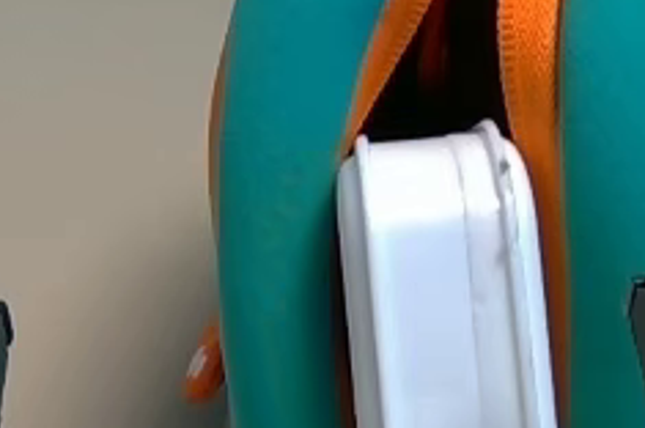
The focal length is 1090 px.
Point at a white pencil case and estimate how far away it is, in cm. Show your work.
Pixel: (459, 396)
Edges: (355, 414), (551, 396)
Apparent size = √((551 − 355)² + (414 − 396)²) = 197 px
Actual size ≈ 2.8 cm
Depth = focal length × actual size / apparent size = 1090 × 2.8 / 197 = 15.5 cm
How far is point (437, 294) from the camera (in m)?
0.155
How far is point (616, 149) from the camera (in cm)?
15.2
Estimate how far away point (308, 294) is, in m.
0.173
